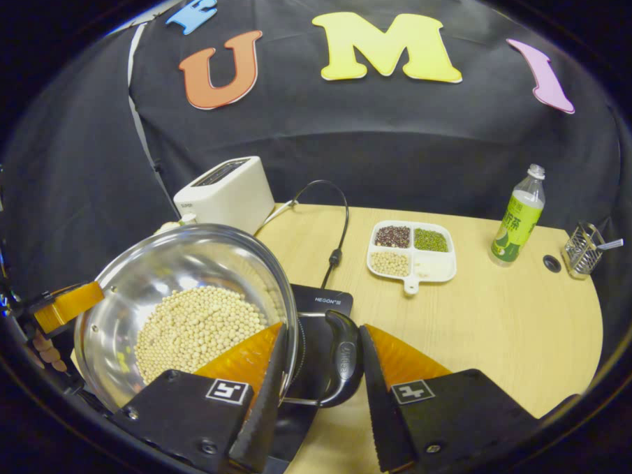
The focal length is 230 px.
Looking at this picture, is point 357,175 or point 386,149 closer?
point 386,149

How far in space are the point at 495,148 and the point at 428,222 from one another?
1.045 feet

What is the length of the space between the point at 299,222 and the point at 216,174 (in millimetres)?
236

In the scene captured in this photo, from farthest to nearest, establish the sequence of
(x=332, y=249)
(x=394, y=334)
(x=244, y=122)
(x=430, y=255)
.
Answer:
(x=244, y=122)
(x=332, y=249)
(x=430, y=255)
(x=394, y=334)

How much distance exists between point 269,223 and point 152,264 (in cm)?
33.1

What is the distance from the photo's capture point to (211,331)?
0.199 meters

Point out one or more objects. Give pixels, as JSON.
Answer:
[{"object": "induction cooktop", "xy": [318, 320]}]

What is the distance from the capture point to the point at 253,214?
1.633 ft

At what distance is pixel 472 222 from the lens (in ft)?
1.438

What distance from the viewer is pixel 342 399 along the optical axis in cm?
9.3

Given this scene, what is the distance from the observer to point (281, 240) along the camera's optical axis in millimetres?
478

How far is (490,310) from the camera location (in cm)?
25.6

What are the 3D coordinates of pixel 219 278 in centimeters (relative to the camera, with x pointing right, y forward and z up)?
(-11.6, 24.8, -5.6)

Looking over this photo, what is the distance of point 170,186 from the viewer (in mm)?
782

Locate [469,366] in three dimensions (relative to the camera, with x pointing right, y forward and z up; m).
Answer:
(0.205, 0.198, -0.197)

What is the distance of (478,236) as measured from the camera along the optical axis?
39.7 centimetres

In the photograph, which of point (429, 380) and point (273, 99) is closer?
point (429, 380)

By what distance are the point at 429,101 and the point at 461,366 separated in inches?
24.28
